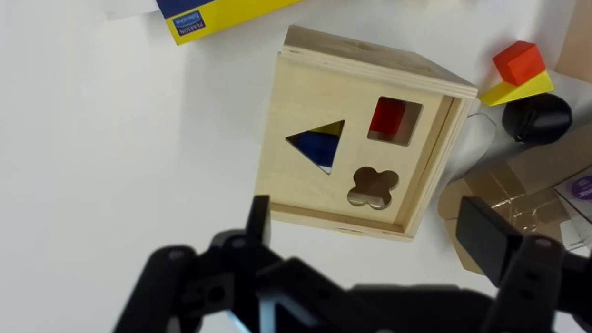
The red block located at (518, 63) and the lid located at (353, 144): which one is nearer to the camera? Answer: the lid
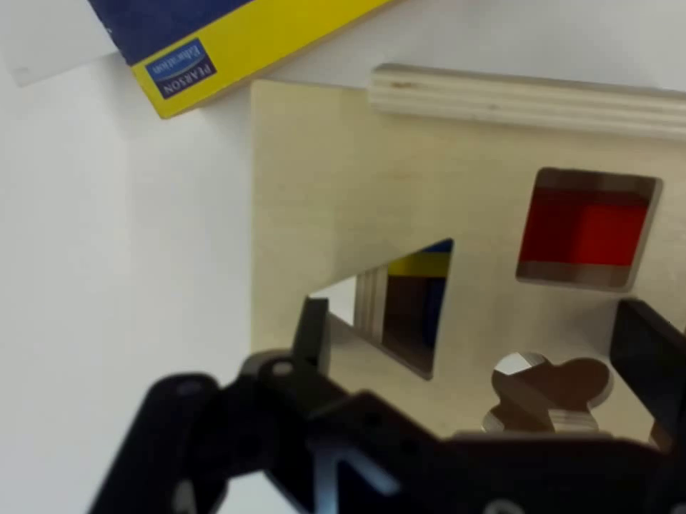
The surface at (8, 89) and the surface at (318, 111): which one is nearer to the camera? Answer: the surface at (318, 111)
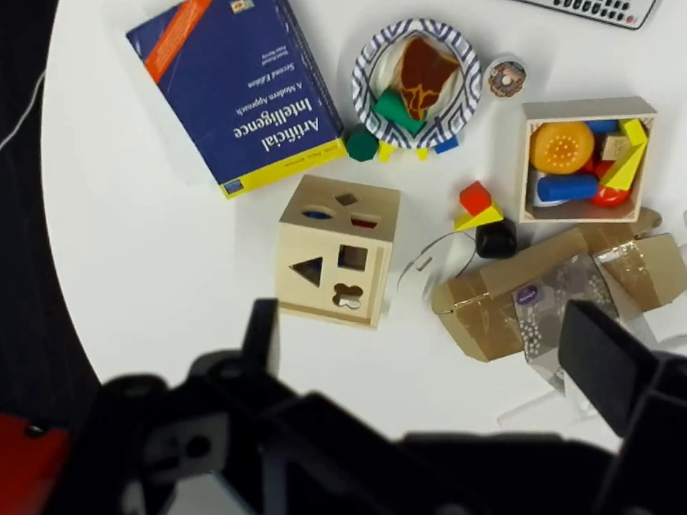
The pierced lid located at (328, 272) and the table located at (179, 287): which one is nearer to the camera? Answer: the pierced lid
